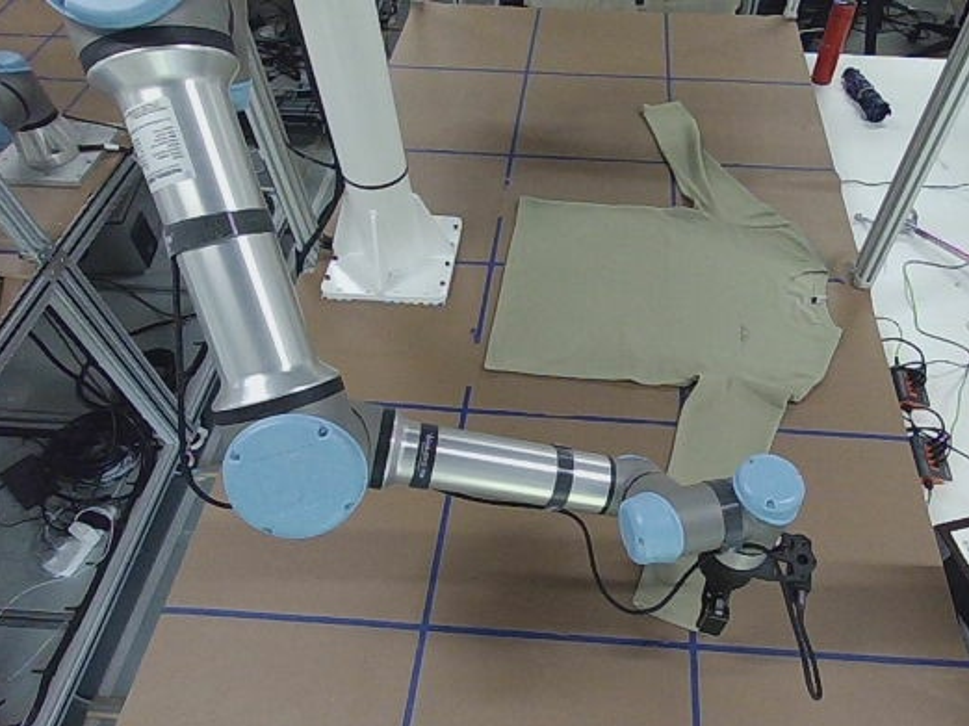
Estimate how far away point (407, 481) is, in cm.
78.3
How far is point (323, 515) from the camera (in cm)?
60.6
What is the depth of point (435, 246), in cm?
144.6
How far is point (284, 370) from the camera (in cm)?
59.5
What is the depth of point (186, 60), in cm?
53.2
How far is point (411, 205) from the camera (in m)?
1.347
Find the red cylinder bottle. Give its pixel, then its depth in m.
(836, 30), 1.984 m
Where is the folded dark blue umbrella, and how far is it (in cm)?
(873, 104), 197.1 cm
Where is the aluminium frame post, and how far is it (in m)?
(864, 264), 1.384 m
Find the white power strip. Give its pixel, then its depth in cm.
(65, 559), 183.8 cm
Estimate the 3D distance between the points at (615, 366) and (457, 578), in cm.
51.3
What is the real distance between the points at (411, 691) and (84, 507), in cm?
145.7
